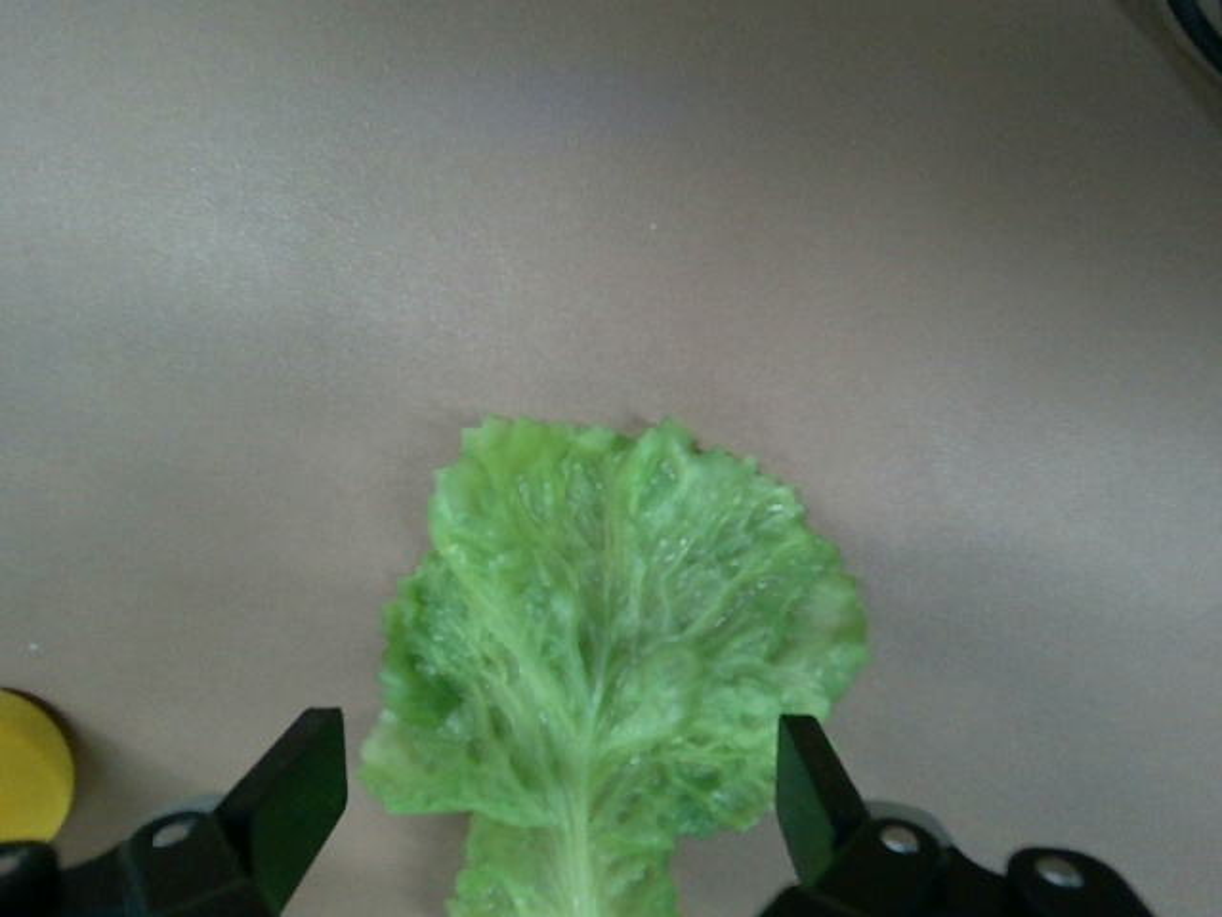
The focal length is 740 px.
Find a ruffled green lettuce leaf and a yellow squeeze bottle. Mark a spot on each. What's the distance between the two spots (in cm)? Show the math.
Ruffled green lettuce leaf: pixel (611, 631), depth ≈ 17.9 cm
Yellow squeeze bottle: pixel (29, 765), depth ≈ 17.8 cm
Gap in the image plane ≈ 14.5 cm
Depth gap = 17.9 - 17.8 = 0.1 cm
Straight-line distance = √(gap in the image plane² + depth gap²) = √(14.5² + 0.1²) = 14.5 cm
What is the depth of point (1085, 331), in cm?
19.0
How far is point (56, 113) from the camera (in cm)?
18.3
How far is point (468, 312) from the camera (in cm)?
18.7
